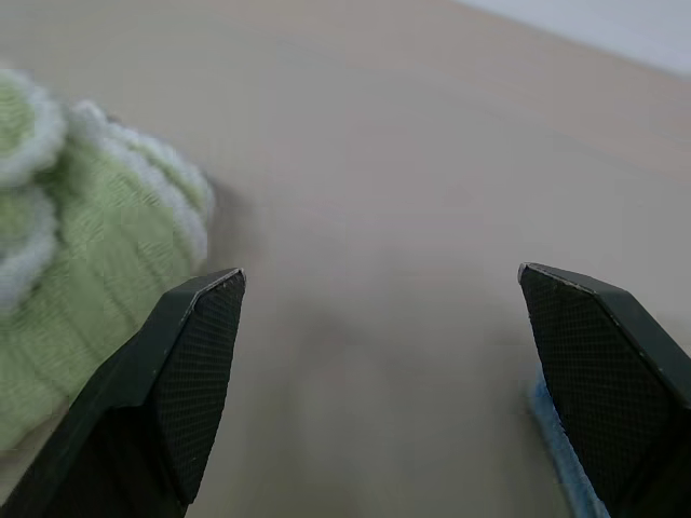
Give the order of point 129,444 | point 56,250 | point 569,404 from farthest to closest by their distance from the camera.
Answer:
1. point 56,250
2. point 569,404
3. point 129,444

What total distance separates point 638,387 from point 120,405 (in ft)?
0.241

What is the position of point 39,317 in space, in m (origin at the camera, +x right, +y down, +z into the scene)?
(-0.078, 0.015, 0.109)

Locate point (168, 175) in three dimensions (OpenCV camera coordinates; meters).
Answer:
(-0.057, -0.028, 0.140)

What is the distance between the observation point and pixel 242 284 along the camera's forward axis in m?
0.101

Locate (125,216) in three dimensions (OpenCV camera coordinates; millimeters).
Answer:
(-62, -12, 123)

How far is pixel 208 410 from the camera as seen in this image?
77 mm

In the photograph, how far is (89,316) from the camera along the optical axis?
10.8cm

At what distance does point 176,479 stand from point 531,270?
0.083 m

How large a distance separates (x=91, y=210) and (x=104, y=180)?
1.1cm

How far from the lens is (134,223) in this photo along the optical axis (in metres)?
0.124

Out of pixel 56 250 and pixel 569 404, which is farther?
pixel 56 250

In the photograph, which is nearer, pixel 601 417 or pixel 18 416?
pixel 601 417

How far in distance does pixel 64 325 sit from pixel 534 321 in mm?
116

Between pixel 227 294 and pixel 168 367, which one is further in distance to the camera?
pixel 227 294

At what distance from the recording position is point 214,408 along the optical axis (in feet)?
0.265

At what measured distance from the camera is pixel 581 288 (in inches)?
3.04

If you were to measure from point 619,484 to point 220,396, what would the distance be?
0.071 metres

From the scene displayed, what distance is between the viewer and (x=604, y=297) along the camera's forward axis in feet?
0.239

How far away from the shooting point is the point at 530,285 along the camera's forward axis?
0.098m

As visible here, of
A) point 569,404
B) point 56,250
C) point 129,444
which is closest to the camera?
point 129,444

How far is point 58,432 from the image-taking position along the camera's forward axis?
0.054 m
